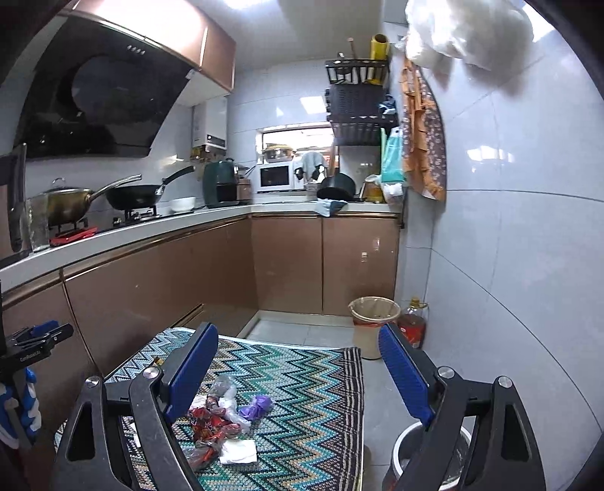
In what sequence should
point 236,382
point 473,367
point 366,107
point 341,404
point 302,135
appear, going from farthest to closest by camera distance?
point 302,135, point 366,107, point 473,367, point 236,382, point 341,404

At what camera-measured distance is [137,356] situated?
0.498 m

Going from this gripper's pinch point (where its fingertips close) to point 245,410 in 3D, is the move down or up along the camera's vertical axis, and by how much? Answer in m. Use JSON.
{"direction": "down", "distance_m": 0.229}

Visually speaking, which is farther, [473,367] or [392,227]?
[392,227]

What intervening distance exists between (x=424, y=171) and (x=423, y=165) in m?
0.029

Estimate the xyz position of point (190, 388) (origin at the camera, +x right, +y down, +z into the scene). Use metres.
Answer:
(-0.046, 0.053, 0.080)

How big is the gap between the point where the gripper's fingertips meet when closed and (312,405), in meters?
0.360

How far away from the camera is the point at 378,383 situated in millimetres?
985

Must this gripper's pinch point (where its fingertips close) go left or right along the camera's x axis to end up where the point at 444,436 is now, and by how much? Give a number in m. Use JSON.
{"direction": "right", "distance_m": 0.043}

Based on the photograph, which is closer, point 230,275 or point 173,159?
point 230,275

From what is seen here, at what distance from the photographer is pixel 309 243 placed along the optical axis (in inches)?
55.06

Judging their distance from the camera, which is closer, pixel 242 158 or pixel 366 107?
pixel 366 107

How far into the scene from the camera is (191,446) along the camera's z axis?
278 millimetres

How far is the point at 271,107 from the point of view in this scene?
68.10 inches

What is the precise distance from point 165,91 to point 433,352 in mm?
1911

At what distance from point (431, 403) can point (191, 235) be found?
0.955 metres

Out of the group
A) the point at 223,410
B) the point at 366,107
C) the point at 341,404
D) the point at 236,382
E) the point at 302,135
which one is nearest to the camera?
the point at 223,410

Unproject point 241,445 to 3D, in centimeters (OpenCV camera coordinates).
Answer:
(-9.3, 29.8, 28.5)

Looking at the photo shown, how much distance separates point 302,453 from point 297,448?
1.4cm

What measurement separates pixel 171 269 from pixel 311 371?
0.606 metres

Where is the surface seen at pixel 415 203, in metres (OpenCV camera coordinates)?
(0.582, -0.296, 1.031)

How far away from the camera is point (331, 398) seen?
0.409m

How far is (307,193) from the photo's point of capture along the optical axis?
6.054ft

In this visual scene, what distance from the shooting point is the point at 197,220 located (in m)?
0.894

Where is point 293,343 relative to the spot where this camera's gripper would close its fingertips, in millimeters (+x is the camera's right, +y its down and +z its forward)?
(-29, 450, 1231)

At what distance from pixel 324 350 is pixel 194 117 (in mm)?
1858

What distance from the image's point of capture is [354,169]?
1748 mm
